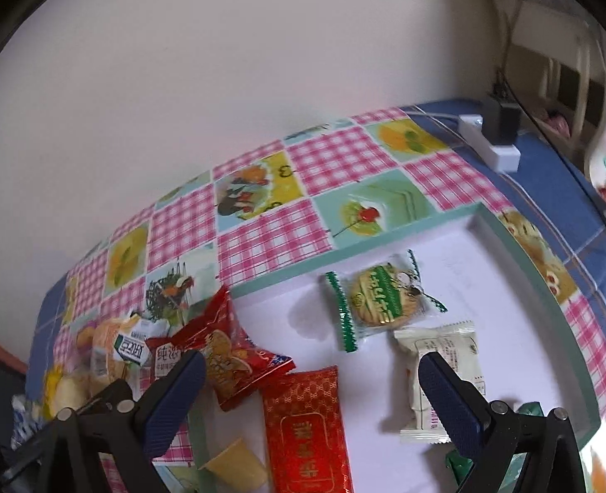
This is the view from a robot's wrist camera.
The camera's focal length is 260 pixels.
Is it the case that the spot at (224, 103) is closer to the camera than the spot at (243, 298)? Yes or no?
no
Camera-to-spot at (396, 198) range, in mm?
266 millimeters
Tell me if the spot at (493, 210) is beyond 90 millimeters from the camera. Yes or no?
yes
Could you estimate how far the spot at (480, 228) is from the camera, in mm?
202 millimeters
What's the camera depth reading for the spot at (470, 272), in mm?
186 millimeters
